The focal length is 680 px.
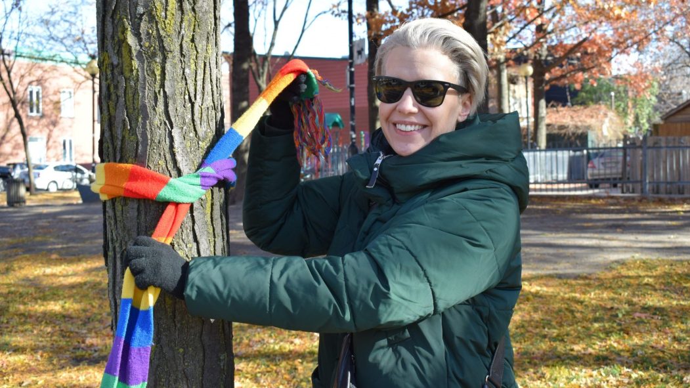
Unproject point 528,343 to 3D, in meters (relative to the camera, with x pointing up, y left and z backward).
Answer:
(-1.26, -1.54, -5.70)

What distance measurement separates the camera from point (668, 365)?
504cm

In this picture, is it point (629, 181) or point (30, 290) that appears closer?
point (30, 290)

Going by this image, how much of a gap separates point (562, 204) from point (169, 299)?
1696 cm

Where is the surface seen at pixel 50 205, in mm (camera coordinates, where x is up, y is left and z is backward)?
(-369, 9742, -22391)

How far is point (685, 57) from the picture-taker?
43406 millimetres

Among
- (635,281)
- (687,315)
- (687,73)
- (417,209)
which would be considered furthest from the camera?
(687,73)

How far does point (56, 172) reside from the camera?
32875 mm

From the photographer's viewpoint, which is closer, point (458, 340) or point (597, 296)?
point (458, 340)

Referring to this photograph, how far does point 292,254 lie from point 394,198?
0.58 meters

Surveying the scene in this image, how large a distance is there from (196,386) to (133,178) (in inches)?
29.6

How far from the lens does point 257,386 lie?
4.89m

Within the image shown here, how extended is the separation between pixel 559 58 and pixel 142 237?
84.9ft

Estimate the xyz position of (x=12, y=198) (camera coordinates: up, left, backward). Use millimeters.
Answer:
(-151, 10894, -22219)

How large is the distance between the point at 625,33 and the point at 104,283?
26172 mm

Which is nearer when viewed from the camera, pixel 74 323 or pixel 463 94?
pixel 463 94

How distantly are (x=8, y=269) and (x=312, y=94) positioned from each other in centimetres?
888

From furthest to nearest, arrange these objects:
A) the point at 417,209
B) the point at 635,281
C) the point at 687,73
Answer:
1. the point at 687,73
2. the point at 635,281
3. the point at 417,209

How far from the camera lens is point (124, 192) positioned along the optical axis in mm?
2111

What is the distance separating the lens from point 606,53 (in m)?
29.4

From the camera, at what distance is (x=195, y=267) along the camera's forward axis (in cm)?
177

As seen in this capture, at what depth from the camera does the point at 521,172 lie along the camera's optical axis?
2062mm

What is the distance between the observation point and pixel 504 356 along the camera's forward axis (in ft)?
6.93
